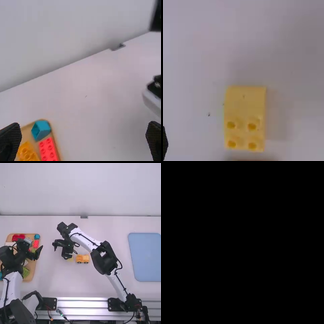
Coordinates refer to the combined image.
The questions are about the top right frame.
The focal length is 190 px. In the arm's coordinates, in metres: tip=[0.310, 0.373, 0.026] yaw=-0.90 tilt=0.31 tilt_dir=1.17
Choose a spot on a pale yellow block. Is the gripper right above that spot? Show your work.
Pale yellow block: at (244, 115)
Going straight down, the gripper lands at: (266, 102)
Error right in the image ≈ -0.015 m
Error up in the image ≈ -0.010 m
Image right, in the arm's axes = (cos(yaw), sin(yaw)) = (cos(-0.90), sin(-0.90)) = (0.622, -0.783)
Image up, in the arm's axes = (-sin(yaw), cos(yaw)) = (0.783, 0.622)
Move = error right × image right + error up × image up = -0.015 × (0.622, -0.783) + (-0.010) × (0.783, 0.622) = (-0.017, 0.006) m
Goal = tip + move = (0.310, 0.373) + (-0.017, 0.006) = (0.293, 0.379) m
Length of the move = √((-0.017)² + 0.006²) = 0.018 m
Lined up (within 0.02 m)? 0.018 < 0.02, so yes
